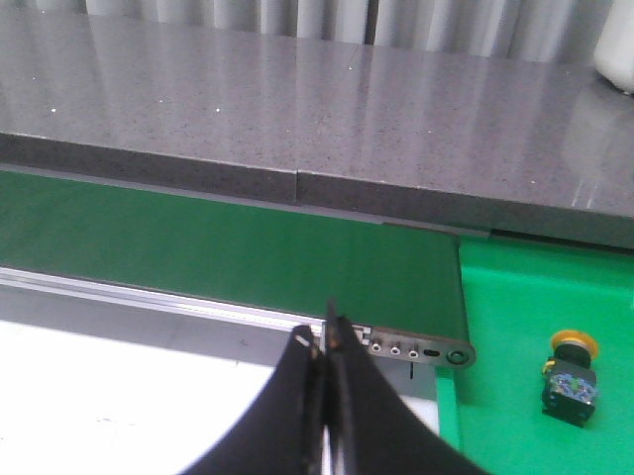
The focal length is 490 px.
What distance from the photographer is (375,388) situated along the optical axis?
8.3 cm

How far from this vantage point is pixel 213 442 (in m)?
0.38

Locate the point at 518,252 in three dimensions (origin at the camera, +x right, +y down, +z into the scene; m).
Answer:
(0.231, 0.030, 0.554)

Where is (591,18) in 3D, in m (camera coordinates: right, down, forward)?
(0.565, -0.422, 0.998)

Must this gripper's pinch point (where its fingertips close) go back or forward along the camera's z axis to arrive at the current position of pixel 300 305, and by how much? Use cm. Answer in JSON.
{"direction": "forward", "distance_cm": 28.7}

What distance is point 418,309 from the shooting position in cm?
40.8

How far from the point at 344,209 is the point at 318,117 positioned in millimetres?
190

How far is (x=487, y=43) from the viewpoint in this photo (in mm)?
1045

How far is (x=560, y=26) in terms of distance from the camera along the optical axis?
3.288 feet

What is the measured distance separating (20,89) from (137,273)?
1.524ft

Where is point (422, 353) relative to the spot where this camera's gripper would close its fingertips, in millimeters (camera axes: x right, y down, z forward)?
(83, 69, 270)

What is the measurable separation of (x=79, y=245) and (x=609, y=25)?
0.92 metres

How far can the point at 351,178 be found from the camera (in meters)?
0.54

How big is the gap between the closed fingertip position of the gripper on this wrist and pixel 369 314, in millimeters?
290

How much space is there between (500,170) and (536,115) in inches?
9.24

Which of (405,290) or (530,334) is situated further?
(530,334)

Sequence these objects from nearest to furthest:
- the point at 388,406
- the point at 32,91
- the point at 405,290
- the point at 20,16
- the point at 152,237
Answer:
the point at 388,406 → the point at 405,290 → the point at 152,237 → the point at 32,91 → the point at 20,16

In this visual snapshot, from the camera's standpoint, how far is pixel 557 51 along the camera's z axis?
3.382 feet

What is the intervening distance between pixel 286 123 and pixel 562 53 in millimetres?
712

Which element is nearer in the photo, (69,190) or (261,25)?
(69,190)

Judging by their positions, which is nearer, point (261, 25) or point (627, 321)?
point (627, 321)

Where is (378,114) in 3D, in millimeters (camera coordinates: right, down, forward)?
(95, -164, 716)

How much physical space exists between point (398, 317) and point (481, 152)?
31.1cm

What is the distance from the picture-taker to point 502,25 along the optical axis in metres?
1.02

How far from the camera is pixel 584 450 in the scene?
0.38 meters

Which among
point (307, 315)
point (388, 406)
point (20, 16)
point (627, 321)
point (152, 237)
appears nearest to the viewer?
point (388, 406)

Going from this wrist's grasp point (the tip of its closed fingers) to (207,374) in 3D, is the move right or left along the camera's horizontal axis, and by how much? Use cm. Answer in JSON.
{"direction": "left", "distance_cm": 9.6}
